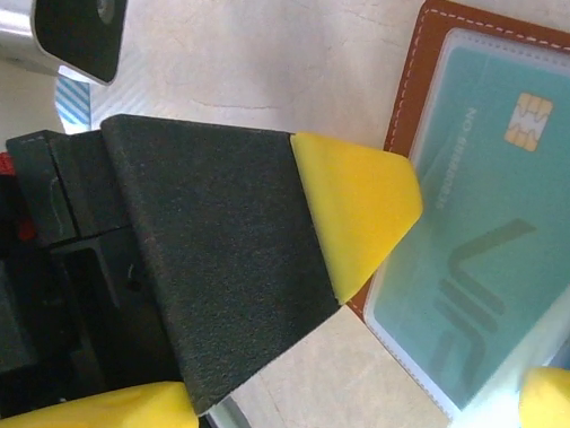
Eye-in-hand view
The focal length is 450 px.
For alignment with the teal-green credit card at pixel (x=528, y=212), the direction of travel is right.
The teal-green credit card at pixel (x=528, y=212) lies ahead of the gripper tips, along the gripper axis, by 30 millimetres.
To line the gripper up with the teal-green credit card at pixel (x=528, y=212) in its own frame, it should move 43 millimetres right and 28 millimetres up.
